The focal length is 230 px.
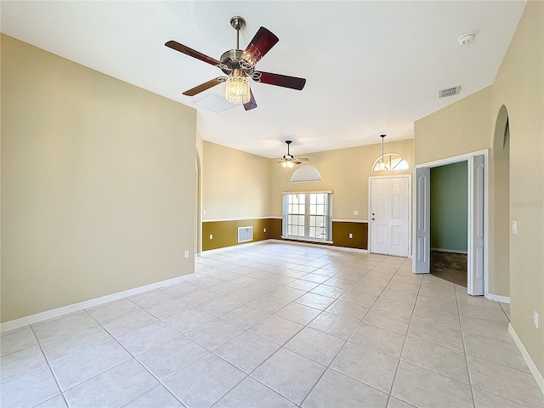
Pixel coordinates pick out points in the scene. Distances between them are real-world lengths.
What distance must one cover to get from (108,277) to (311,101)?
158 inches

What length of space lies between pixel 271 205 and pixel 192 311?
594 cm

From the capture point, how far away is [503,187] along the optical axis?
10.6 ft

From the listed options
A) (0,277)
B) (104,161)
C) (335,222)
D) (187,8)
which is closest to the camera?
(187,8)

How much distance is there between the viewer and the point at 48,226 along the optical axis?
8.98 feet

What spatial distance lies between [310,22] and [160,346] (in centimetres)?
334

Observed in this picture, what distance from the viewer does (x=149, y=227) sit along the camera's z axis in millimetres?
3652

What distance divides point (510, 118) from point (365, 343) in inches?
111

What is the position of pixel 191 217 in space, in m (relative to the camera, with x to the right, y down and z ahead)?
(-1.46, 0.24, 4.25)

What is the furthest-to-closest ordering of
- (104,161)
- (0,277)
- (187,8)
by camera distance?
(104,161)
(0,277)
(187,8)

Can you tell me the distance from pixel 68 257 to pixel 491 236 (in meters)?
5.65

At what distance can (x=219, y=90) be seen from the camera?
354 cm

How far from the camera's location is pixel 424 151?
4.48m

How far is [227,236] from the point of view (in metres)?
6.98

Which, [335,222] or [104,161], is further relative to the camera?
[335,222]

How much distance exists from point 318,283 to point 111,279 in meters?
3.14

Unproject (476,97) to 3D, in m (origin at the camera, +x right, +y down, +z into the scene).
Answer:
(3.06, -1.60, 3.51)

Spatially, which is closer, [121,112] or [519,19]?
[519,19]

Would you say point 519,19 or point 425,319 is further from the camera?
point 425,319

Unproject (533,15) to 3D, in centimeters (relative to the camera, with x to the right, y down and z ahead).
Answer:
(208, -150, 187)

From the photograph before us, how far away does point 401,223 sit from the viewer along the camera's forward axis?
20.0ft

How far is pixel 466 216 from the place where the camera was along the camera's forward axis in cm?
657

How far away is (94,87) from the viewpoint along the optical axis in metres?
3.07
